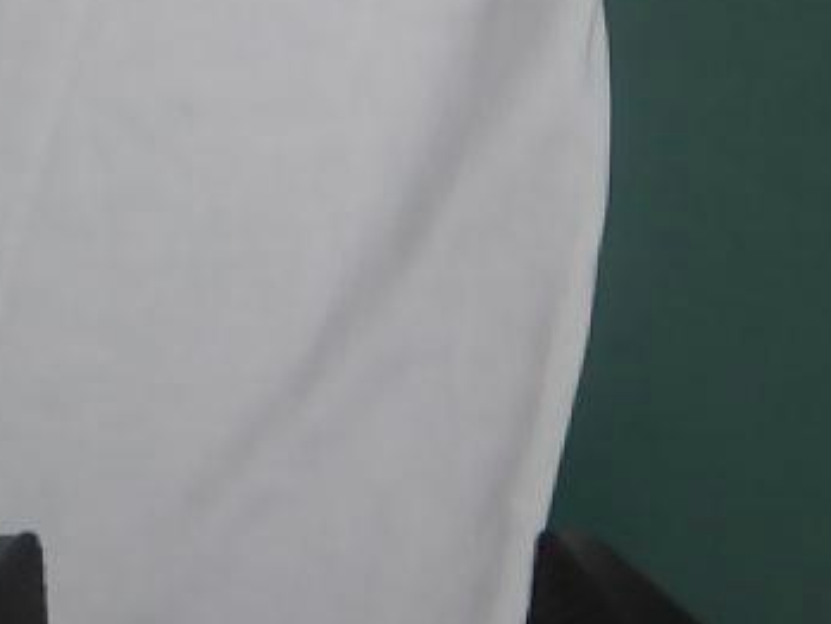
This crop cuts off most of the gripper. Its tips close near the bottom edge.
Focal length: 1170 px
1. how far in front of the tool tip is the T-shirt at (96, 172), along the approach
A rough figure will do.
~22 cm.
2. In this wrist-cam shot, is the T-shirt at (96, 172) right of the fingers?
No.
